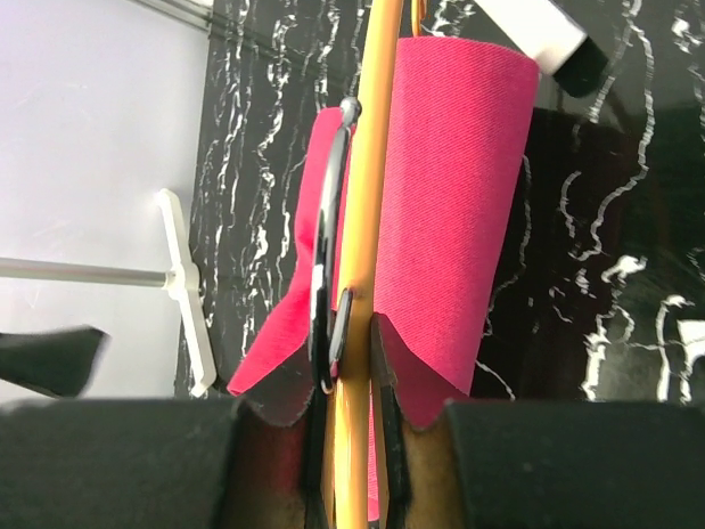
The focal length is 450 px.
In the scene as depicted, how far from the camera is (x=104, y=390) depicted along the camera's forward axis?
73.4 centimetres

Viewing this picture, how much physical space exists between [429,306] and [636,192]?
139 mm

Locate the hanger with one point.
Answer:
(374,159)

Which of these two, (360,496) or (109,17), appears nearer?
(360,496)

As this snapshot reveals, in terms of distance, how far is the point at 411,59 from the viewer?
0.706 feet

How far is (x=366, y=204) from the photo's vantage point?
0.139 meters

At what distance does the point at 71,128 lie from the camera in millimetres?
682

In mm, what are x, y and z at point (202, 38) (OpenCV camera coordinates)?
(-269, -405, 799)

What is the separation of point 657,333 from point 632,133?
11.2 centimetres

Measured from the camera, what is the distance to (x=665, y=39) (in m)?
0.240

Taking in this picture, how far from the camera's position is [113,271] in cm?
61.7

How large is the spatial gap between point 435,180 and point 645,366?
153 mm

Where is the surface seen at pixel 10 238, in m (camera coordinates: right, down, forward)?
(-0.492, -0.037, 0.644)

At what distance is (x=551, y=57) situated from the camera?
0.866 feet

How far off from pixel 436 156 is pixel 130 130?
2.239 feet

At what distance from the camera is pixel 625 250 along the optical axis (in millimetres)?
247

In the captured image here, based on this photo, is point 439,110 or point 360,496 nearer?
point 360,496

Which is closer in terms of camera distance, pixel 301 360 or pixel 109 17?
pixel 301 360
